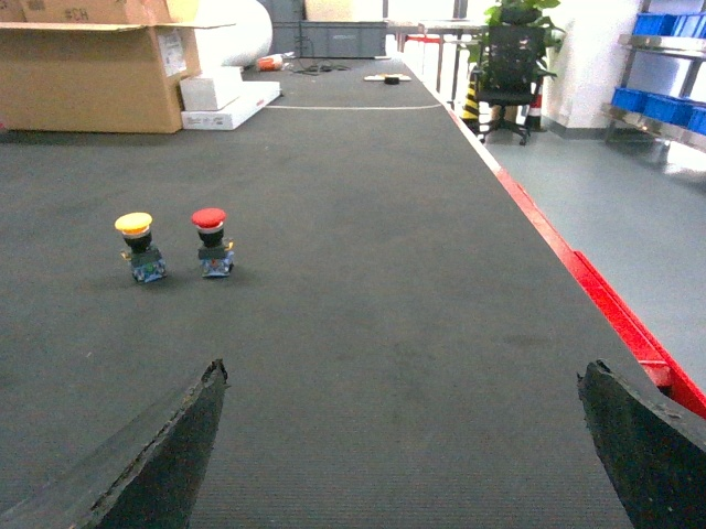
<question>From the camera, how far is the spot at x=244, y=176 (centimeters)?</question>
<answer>87.1 cm.</answer>
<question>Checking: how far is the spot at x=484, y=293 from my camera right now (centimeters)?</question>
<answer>52.2 cm.</answer>
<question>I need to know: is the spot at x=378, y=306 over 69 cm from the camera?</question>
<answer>No.</answer>
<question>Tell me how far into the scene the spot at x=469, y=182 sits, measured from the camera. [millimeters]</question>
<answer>862 mm.</answer>
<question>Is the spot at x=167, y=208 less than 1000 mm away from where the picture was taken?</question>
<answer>Yes.</answer>
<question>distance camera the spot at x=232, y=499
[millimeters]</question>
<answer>302 mm.</answer>
